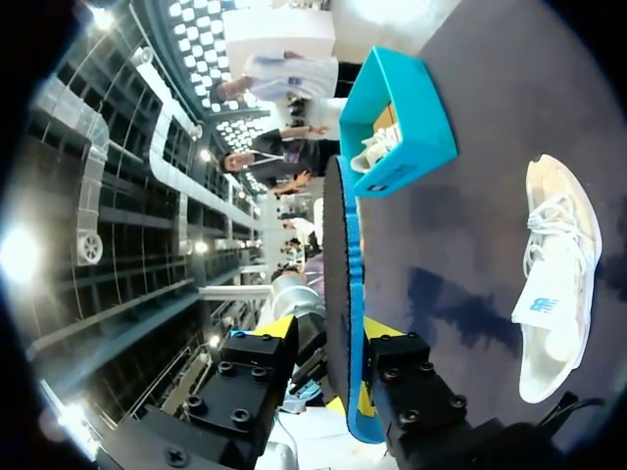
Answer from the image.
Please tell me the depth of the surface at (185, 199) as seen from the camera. Looks like 495 cm.
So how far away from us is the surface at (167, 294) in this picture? The surface at (167, 294) sits about 412 cm away.
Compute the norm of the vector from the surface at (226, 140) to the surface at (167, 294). About 552 cm apart.
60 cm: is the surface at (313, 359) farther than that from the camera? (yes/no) No.
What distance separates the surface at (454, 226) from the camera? The surface at (454, 226) sits about 37 cm away.
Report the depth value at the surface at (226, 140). 622 cm.
